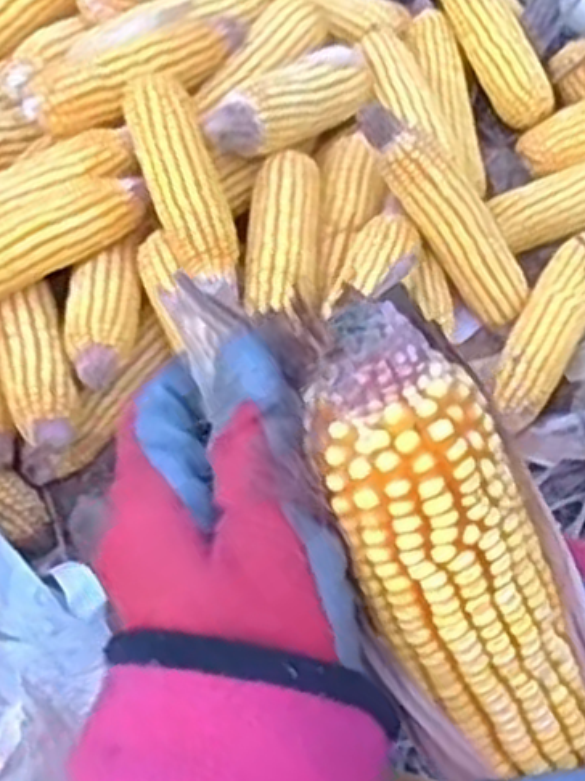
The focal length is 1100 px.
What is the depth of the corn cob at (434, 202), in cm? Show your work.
Edge pixels: (373, 103), (517, 318)
Physical size ≈ 20.7 cm
Size in the image = √((517 - 373)² + (318 - 103)²) = 259 px
Distance = focal length · physical size / size in the image = 1100 · 20.7 / 259 = 87.9 cm
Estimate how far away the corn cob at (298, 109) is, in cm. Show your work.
Edge pixels: (208, 140), (369, 69)
Physical size ≈ 14.2 cm
Size in the image = √((369 - 208)² + (140 - 69)²) = 176 px
Distance = focal length · physical size / size in the image = 1100 · 14.2 / 176 = 88.8 cm
